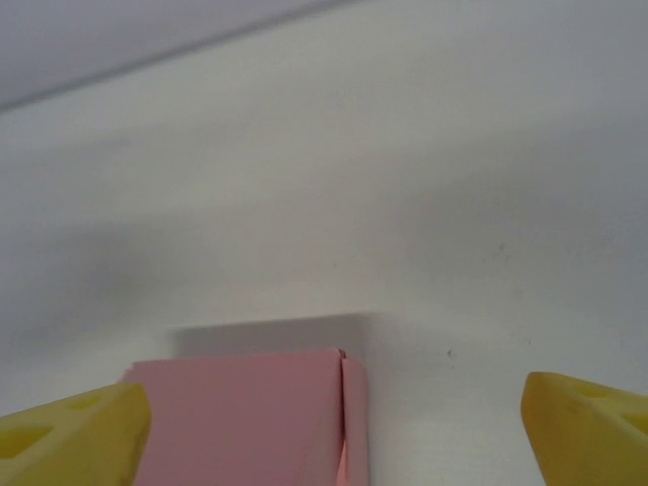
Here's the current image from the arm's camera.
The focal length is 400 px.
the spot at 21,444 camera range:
7.2 cm
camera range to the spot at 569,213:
23.9 cm
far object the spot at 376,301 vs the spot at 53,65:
the spot at 53,65
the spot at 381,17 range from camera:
35.6 cm
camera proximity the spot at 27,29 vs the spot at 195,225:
the spot at 195,225
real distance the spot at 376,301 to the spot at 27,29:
49.1 cm
